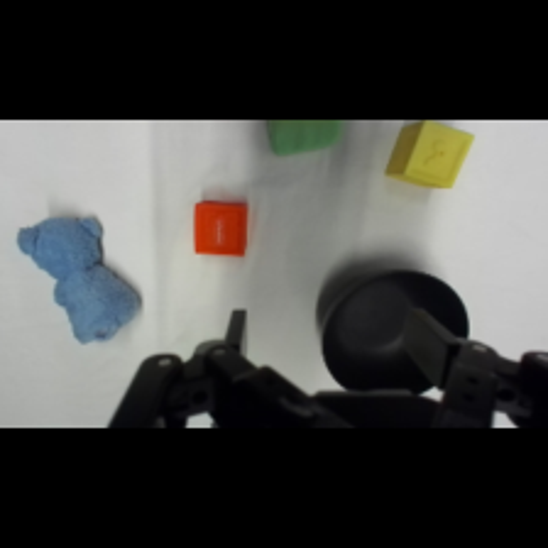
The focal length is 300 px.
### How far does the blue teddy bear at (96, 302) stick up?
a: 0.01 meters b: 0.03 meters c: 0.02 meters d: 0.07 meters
d

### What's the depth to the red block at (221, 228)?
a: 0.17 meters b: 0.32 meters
b

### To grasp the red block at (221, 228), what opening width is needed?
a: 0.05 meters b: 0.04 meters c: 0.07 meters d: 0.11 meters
a

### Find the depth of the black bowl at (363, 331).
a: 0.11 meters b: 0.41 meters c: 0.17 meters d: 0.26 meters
b

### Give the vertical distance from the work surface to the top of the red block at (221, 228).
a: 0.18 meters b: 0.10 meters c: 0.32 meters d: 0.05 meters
d

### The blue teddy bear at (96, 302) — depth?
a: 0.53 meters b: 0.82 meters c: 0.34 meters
c

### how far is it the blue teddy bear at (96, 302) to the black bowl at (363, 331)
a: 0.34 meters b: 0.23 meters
a

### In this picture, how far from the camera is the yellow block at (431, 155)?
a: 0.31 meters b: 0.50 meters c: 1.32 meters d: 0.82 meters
a

